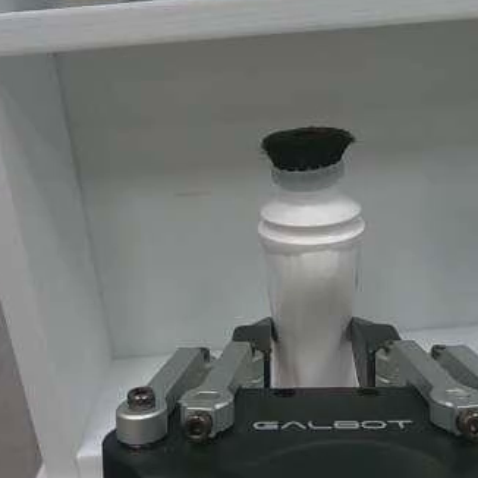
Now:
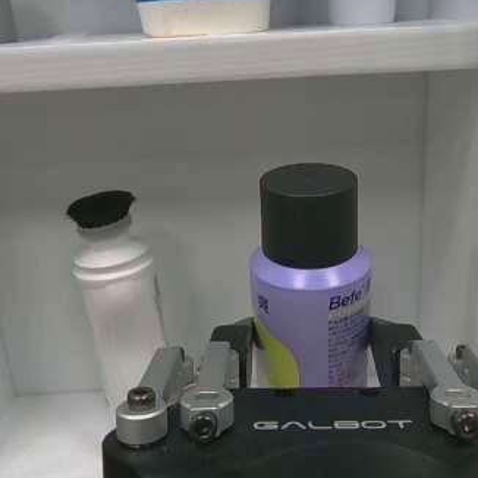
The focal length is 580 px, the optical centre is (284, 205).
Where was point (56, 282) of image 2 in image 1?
[155, 244]
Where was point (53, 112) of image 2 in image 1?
[157, 77]
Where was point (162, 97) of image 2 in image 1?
[261, 60]
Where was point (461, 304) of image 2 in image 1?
out of view
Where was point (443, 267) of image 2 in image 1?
out of view
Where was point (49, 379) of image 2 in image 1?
[145, 341]
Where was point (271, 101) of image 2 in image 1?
[364, 62]
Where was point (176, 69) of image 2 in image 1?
[315, 17]
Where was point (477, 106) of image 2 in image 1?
out of view
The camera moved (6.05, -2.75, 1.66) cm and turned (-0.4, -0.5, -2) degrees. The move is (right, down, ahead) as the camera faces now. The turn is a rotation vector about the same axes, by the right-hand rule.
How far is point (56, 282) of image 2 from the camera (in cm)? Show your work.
Match in image 1: (155, 244)
Lens distortion: small
Without the rotation = (155, 244) rotated by (0.4, 0.5, 2) degrees = (159, 235)
Parallax in x = 159 − 56 = 103 px
Pixels from centre = 159 − 284 = -125 px
Depth = (focal length × move right − pixels from centre × move ahead) ÷ parallax = (580 × 6.05 − (-125) × 1.66) ÷ 103 = (3509 − (-207.5)) ÷ 103 = 3716.5 ÷ 103 = 36.1 cm
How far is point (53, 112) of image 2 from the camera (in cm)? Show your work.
Match in image 1: (157, 77)
Lens distortion: small
Without the rotation = (157, 77) rotated by (0.4, 0.5, 2) degrees = (167, 69)
Parallax in x = 167 − 53 = 114 px
Pixels from centre = 167 − 284 = -117 px
Depth = (focal length × move right − pixels from centre × move ahead) ÷ parallax = (580 × 6.05 − (-117) × 1.66) ÷ 114 = (3509 − (-194.22)) ÷ 114 = 3703.22 ÷ 114 = 32.5 cm
